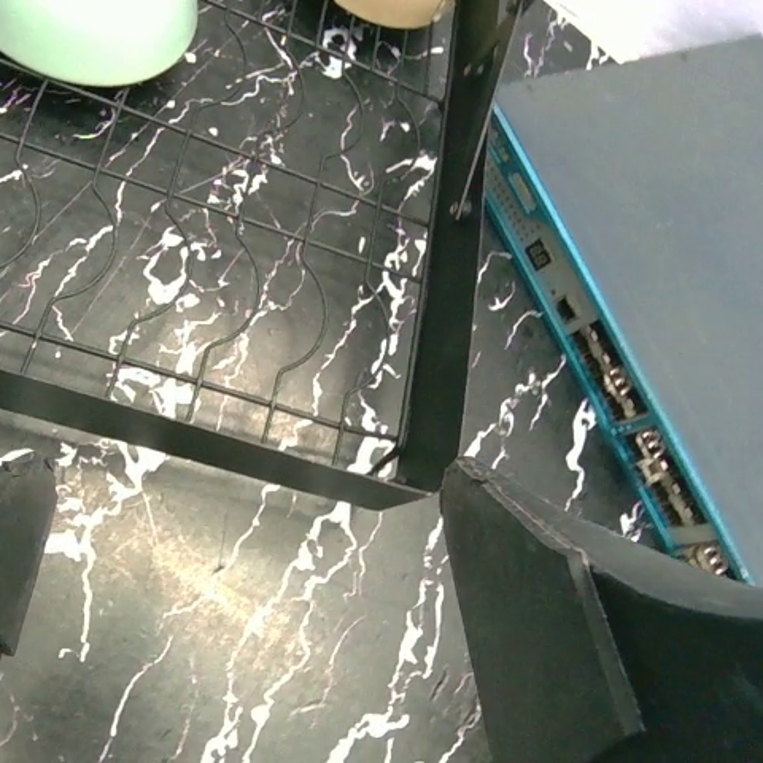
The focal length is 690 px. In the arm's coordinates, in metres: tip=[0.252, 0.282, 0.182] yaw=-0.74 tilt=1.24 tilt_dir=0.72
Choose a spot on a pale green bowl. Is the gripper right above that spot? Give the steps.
Pale green bowl: at (97, 43)
Where the gripper would land: (144, 557)
Offset right in the picture ≈ -0.040 m
Offset up in the picture ≈ 0.221 m
Picture right, in the arm's axes = (cos(yaw), sin(yaw)) = (cos(-0.74), sin(-0.74)) = (0.738, -0.674)
Picture up, in the arm's axes = (-sin(yaw), cos(yaw)) = (0.674, 0.738)
Move = offset right · picture right + offset up · picture up = -0.040 · (0.738, -0.674) + 0.221 · (0.674, 0.738) = (0.119, 0.190) m
Goal = tip + move = (0.252, 0.282) + (0.119, 0.190) = (0.371, 0.472) m
Length of the move = √(0.119² + 0.190²) = 0.224 m
Lined up (within 0.02 m)? 0.224 ≥ 0.02, so no
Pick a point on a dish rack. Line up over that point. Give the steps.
Dish rack: at (140, 263)
Where the gripper would land: (144, 557)
Offset right in the picture ≈ -0.010 m
Offset up in the picture ≈ 0.141 m
Picture right, in the arm's axes = (cos(yaw), sin(yaw)) = (cos(-0.74), sin(-0.74)) = (0.738, -0.674)
Picture up, in the arm's axes = (-sin(yaw), cos(yaw)) = (0.674, 0.738)
Move = offset right · picture right + offset up · picture up = -0.010 · (0.738, -0.674) + 0.141 · (0.674, 0.738) = (0.088, 0.111) m
Goal = tip + move = (0.252, 0.282) + (0.088, 0.111) = (0.340, 0.393) m
Length of the move = √(0.088² + 0.111²) = 0.142 m
Already lined up (within 0.02 m)? 0.142 ≥ 0.02, so no
